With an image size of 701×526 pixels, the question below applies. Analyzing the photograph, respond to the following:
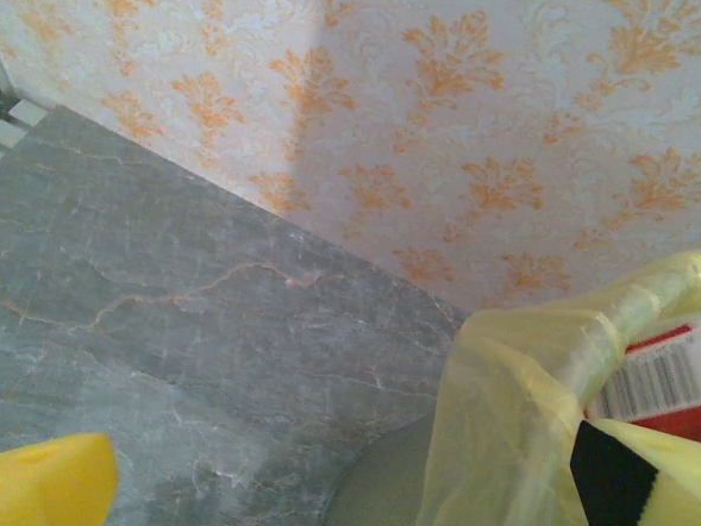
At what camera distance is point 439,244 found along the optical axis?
0.387m

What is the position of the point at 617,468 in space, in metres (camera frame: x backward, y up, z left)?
(-0.079, -0.035, -0.045)

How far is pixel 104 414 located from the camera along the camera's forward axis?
329mm

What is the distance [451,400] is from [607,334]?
0.178 ft

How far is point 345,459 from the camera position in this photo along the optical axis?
1.196 ft

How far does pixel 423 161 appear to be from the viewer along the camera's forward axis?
1.053 ft

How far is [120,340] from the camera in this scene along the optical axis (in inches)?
13.88

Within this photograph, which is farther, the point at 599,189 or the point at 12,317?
the point at 12,317

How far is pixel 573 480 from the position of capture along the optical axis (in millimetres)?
104

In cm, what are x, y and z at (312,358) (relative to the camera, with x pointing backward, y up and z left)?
(-39.1, -8.0, 3.2)

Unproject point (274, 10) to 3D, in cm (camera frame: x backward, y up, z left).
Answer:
(-26.9, 14.6, 4.4)

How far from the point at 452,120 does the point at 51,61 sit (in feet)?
1.088

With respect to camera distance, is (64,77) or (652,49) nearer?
(652,49)

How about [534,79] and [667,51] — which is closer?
[667,51]

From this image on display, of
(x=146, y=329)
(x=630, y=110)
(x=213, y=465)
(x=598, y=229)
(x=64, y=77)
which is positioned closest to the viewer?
(x=630, y=110)

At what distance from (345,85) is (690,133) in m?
0.188

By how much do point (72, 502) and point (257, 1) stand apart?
270 mm

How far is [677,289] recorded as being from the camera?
141mm

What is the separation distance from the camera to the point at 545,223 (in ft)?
1.070

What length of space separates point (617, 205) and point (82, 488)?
30.9 cm

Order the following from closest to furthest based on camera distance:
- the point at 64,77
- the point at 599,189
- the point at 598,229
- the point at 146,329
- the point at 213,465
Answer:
the point at 599,189
the point at 598,229
the point at 213,465
the point at 146,329
the point at 64,77

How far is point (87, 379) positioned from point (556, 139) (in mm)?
354

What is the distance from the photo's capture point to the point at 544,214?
0.321 metres
